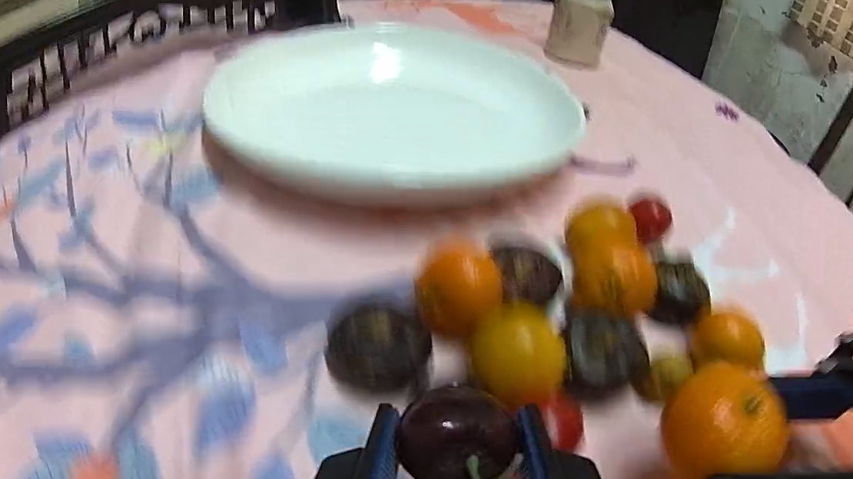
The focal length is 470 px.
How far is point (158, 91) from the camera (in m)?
0.316
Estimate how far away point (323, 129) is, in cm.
29.0
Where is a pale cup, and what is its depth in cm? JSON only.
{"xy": [578, 21], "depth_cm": 42.7}
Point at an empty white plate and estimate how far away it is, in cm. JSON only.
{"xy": [391, 109], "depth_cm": 32.0}
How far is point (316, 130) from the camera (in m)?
0.286
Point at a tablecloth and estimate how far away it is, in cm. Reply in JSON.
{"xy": [71, 346], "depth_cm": 16.0}
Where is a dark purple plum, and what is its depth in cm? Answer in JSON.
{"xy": [456, 447], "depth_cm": 10.6}
